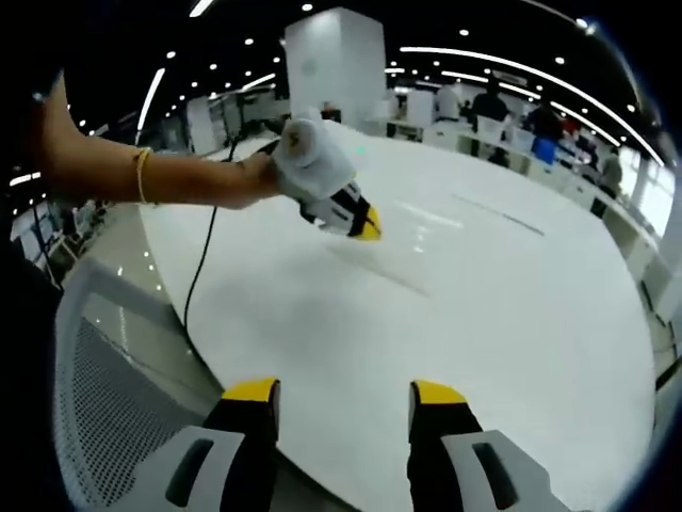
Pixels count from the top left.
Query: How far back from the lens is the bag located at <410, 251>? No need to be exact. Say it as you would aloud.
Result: thirty-four centimetres
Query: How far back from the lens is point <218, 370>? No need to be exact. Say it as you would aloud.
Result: twenty centimetres
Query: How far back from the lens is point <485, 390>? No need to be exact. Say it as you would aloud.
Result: seventeen centimetres
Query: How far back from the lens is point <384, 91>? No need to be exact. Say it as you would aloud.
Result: one hundred eighty-eight centimetres
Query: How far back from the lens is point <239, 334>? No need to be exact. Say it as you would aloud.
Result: twenty-three centimetres
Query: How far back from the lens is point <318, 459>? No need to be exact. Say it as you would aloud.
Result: fourteen centimetres
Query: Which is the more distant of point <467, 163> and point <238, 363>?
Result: point <467, 163>
